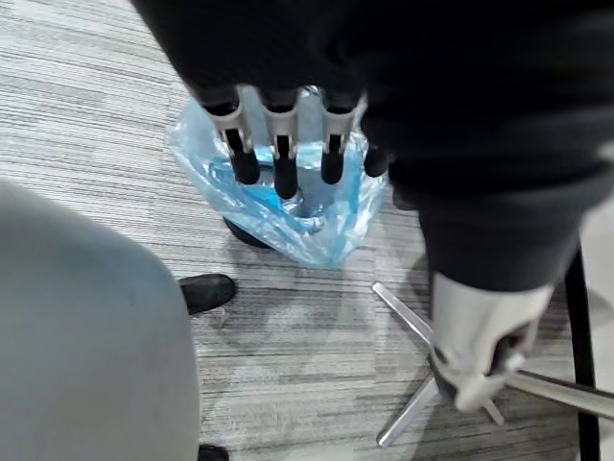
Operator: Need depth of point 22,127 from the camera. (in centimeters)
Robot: 50.0 centimeters
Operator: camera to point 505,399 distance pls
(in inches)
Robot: 28.4 inches
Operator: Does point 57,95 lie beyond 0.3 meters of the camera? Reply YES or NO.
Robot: YES
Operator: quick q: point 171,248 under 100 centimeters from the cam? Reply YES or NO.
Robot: YES
